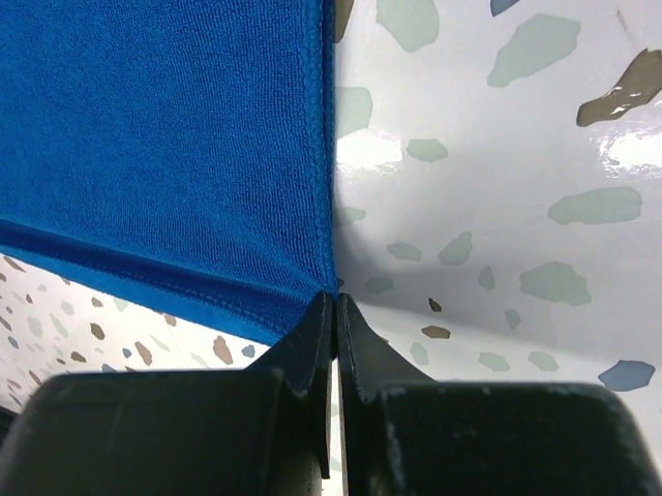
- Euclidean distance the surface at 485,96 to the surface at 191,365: 20.8 centimeters
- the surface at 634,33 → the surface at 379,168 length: 6.8 centimeters
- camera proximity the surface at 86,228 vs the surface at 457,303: the surface at 457,303
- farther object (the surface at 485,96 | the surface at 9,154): the surface at 9,154
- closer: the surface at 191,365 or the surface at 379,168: the surface at 379,168
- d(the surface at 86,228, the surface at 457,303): 17.9 centimeters
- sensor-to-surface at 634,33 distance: 8.6 centimeters
